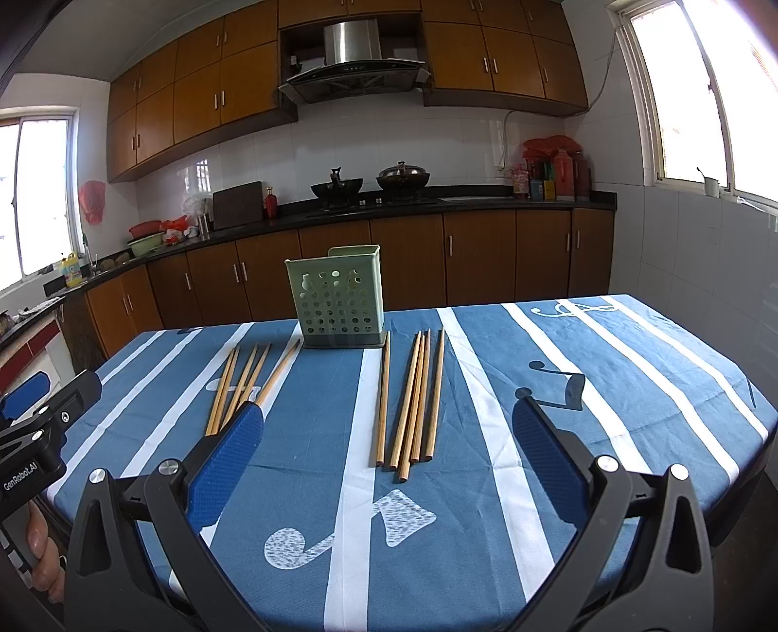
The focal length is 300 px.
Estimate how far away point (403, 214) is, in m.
1.431
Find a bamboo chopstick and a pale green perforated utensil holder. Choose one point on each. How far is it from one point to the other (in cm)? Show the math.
Bamboo chopstick: pixel (417, 341), depth ≈ 44.0 cm
Pale green perforated utensil holder: pixel (336, 290), depth ≈ 40.9 cm
Difference in the image plane ≈ 13.5 cm
Depth difference = 44.0 - 40.9 = 3.1 cm
Distance = √(difference in the image plane² + depth difference²) = √(13.5² + 3.1²) = 13.9 cm
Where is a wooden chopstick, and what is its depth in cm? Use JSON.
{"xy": [379, 442], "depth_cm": 26.5}
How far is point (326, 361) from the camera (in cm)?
41.6
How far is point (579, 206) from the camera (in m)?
1.394
